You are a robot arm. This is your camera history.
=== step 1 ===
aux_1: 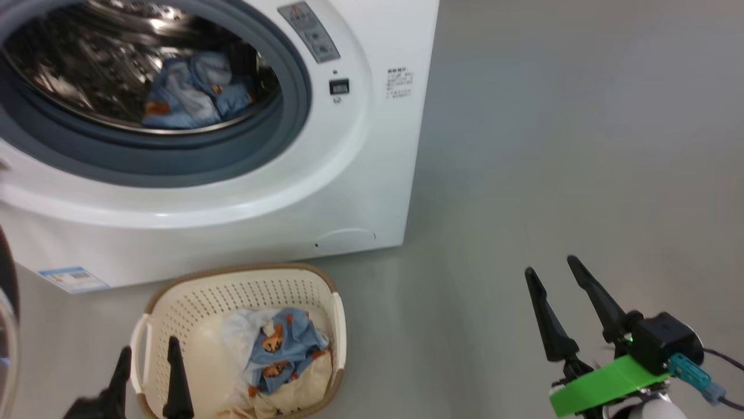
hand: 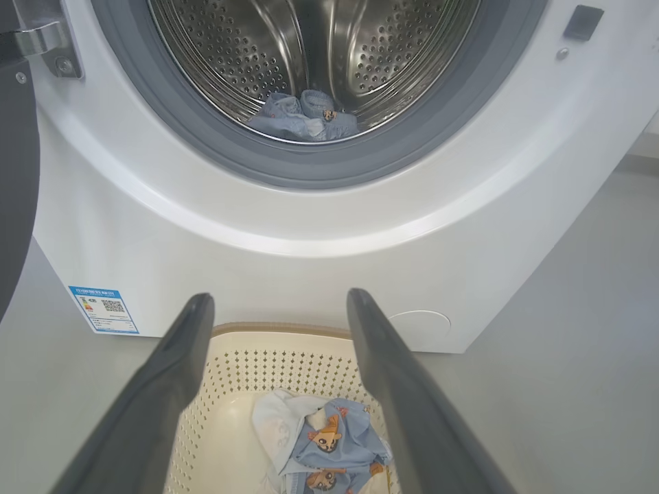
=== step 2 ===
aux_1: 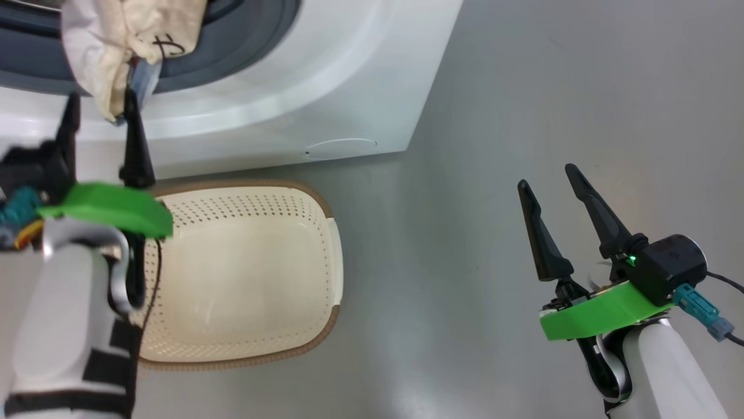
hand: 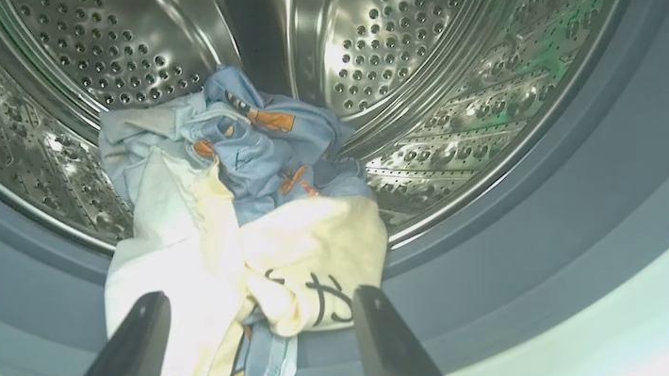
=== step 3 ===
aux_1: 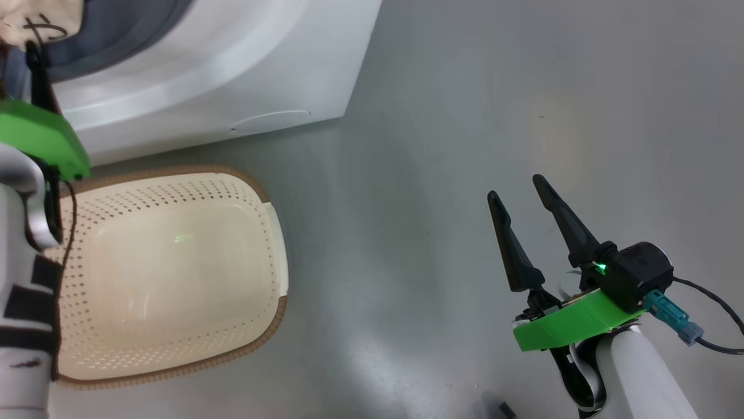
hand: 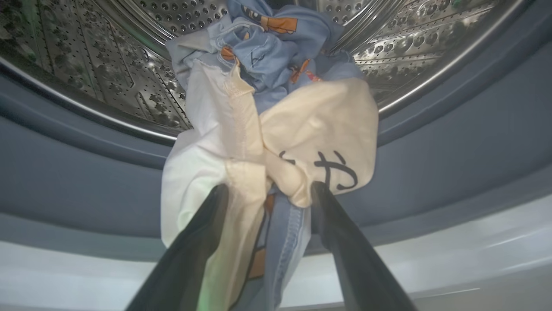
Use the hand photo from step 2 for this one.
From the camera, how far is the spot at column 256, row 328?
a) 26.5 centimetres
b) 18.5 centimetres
b
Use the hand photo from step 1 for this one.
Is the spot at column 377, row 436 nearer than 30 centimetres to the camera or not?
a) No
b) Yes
a
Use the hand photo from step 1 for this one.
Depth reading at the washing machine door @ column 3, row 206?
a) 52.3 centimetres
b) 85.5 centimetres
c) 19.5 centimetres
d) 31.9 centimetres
c
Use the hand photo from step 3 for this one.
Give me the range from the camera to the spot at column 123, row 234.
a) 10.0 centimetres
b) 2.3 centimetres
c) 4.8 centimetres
a
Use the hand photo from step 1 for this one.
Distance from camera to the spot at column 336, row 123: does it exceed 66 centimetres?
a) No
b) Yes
a
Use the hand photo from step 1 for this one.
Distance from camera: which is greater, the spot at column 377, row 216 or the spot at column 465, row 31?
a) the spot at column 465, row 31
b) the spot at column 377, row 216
b
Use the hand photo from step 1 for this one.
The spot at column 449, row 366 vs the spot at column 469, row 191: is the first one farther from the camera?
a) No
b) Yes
b
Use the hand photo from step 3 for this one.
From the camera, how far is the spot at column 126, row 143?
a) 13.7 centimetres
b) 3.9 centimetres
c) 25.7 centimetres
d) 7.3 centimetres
a
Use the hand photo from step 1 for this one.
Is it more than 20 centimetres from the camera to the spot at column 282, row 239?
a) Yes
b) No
a
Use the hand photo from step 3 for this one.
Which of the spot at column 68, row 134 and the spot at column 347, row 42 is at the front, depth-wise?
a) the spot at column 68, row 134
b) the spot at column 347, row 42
a
